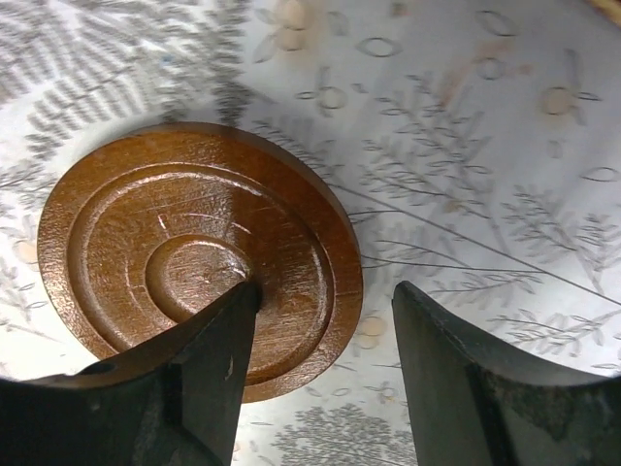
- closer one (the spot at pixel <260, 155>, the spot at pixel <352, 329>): the spot at pixel <260, 155>
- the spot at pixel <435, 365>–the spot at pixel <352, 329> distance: 6.0 cm
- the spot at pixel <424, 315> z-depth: 10.4 cm
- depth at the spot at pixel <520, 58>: 11.4 cm
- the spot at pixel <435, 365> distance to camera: 9.1 cm
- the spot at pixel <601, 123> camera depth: 12.0 cm
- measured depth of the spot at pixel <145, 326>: 15.7 cm
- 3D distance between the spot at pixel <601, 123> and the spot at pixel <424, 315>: 8.0 cm
